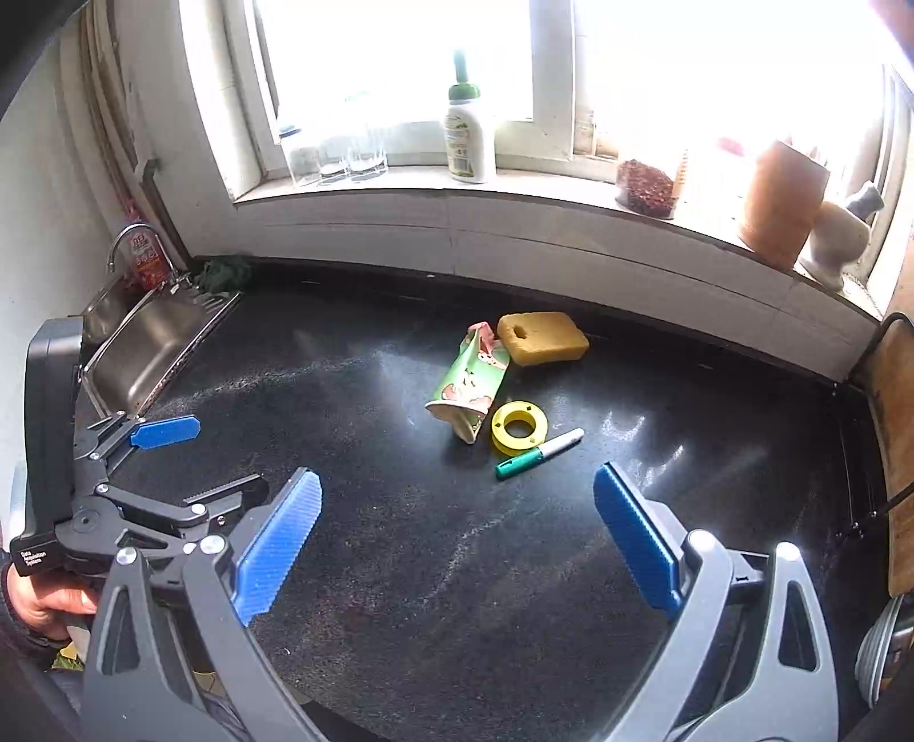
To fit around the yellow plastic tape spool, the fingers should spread 6.0 cm.
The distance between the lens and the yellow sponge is 38.2 cm.
